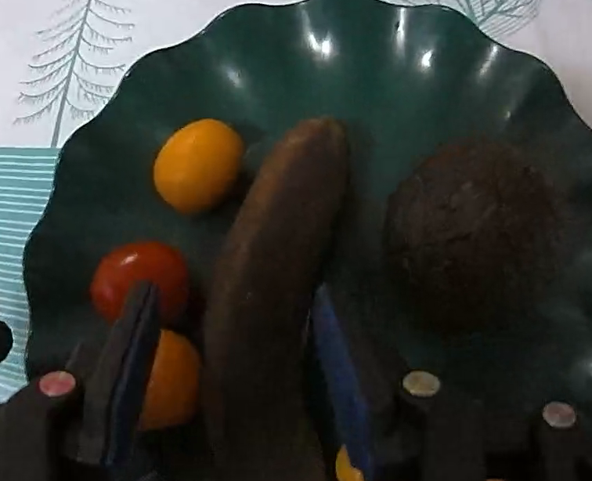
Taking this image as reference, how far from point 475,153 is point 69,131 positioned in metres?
0.18

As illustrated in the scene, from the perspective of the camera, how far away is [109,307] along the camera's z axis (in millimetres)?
160

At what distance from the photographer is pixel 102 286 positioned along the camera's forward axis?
0.527 feet

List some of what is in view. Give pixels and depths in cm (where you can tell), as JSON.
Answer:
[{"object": "small yellow-orange fruit", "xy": [196, 164], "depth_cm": 16.7}, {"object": "red tomato", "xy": [134, 273]}, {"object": "dark round fruit", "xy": [478, 240], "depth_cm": 12.6}, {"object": "long brown fruit", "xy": [281, 255], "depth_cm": 14.9}, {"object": "dark green scalloped plate", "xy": [438, 66], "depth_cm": 18.5}]

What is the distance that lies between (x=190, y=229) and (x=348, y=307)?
0.10 meters

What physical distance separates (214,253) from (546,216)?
121 mm

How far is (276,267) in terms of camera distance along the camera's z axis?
0.15 metres

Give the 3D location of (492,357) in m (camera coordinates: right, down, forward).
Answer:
(0.076, 0.047, 0.171)

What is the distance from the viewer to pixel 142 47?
0.22 m

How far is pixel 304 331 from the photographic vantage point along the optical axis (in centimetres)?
15.2

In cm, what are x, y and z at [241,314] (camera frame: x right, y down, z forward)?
(-1.6, 2.3, 14.5)

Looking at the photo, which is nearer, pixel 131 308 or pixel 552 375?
pixel 131 308

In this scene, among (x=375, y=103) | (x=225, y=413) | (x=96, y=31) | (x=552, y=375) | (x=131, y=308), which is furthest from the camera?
(x=96, y=31)

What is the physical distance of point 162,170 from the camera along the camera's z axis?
171 millimetres

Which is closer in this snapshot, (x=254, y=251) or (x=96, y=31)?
(x=254, y=251)

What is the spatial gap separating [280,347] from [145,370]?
0.06 metres

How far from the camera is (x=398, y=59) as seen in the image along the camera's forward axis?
18.8 centimetres

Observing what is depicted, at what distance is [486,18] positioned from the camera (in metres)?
0.21
